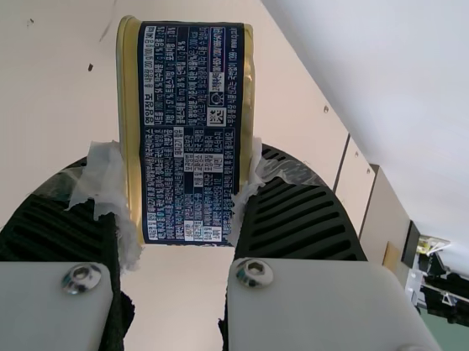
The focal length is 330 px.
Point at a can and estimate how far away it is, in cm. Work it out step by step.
Pixel: (187, 77)
Edge pixels: (119, 130), (252, 130)
Span in pixels = 252 − 119 = 133 px
Real span ≈ 4.6 cm
Depth = focal length × real span / span in pixels = 330 × 4.6 / 133 = 11.4 cm
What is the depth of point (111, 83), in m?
0.318
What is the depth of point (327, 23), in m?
0.538
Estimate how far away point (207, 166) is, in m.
0.116
